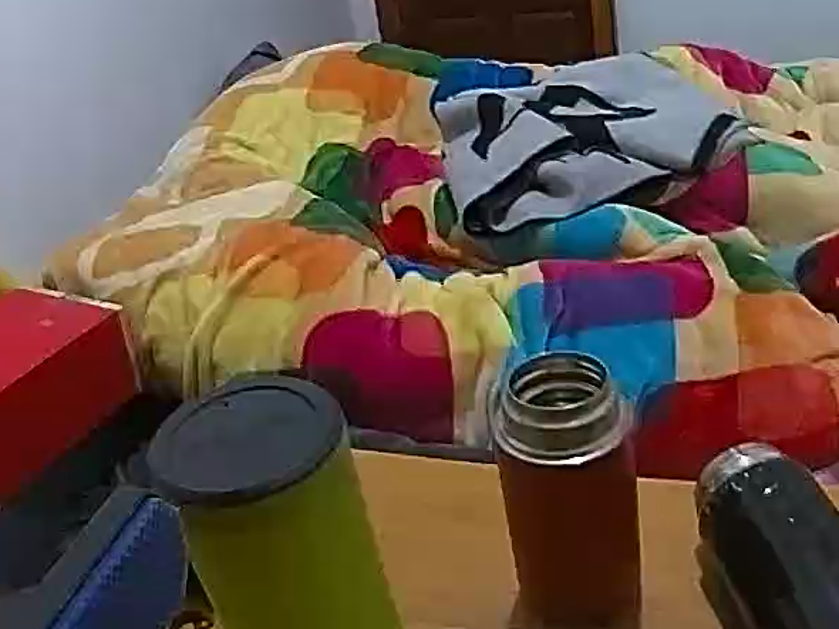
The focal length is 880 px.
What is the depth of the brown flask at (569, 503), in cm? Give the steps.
True size ≈ 5.8 cm
Edge pixels: (505, 511), (637, 496)
Size in the image = √((637 - 505)² + (511 - 496)²) = 133 px
Distance = focal length · true size / size in the image = 880 · 5.8 / 133 = 38.4 cm
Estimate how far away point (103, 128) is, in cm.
180.0
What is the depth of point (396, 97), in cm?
124.9
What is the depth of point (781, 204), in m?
0.889
